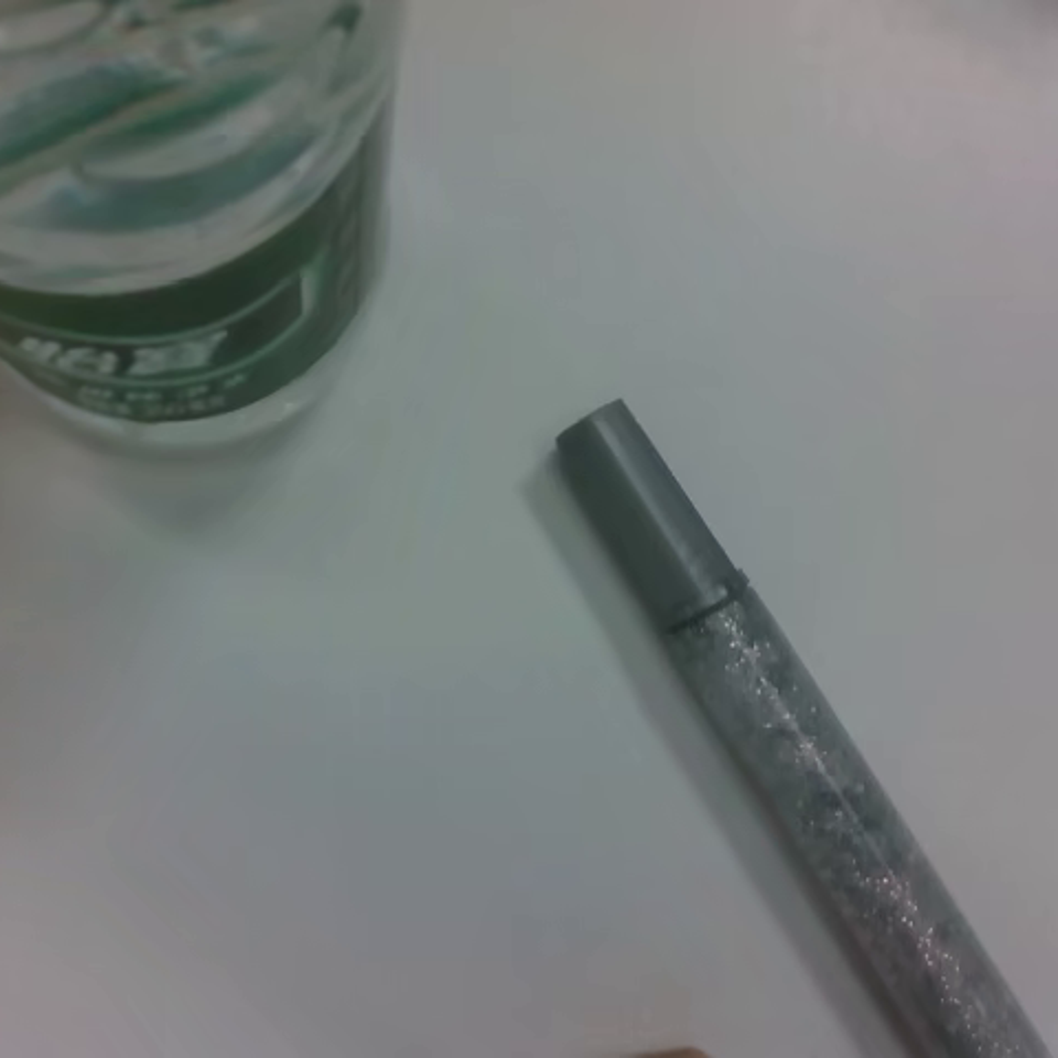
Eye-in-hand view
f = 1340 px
Operator: A lid slides in horizontally and hides the cap at pixel [624, 486] only after hiding the bottle at pixel [135, 186]. From which side of the image does it enter: right or left?
1) right 2) left
Robot: 2
Operator: If a function returns true when its first argument is nearer the camera, does `check(the cap at pixel [624, 486], the bottle at pixel [135, 186])` return true?
1) yes 2) no
Robot: 2
Operator: Compared with the bottle at pixel [135, 186], does the cap at pixel [624, 486] need the focus ring turned more toward infinity?
1) yes 2) no
Robot: 1
Operator: If something struck the bottle at pixel [135, 186] on its left as seen in the photo, would the bottle at pixel [135, 186] move toward the middle or the edge of the frame?
1) the middle 2) the edge
Robot: 1
Operator: Treating the picture as a map oriented with north at the top, which is further south: the bottle at pixel [135, 186] or the cap at pixel [624, 486]?
1) the cap 2) the bottle
Robot: 1
Operator: If this photo were flipped upside down, would the bottle at pixel [135, 186] appear below the cap at pixel [624, 486]?
1) no 2) yes
Robot: 2
